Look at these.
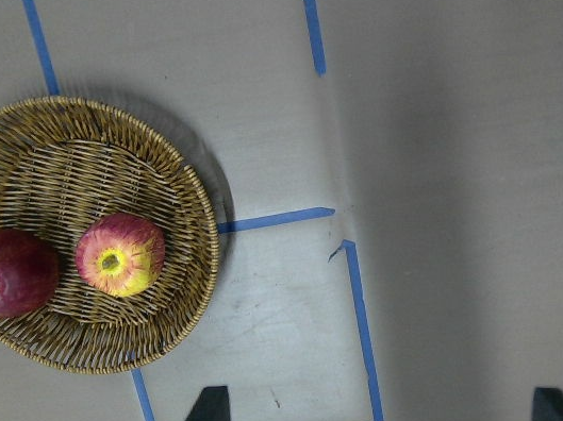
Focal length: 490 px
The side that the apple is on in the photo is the left.
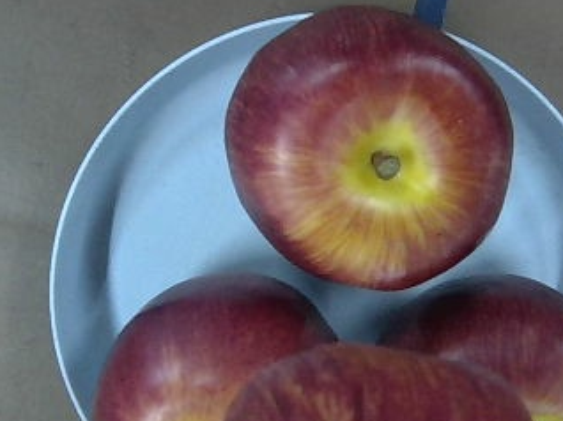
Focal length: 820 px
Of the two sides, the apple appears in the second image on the right.
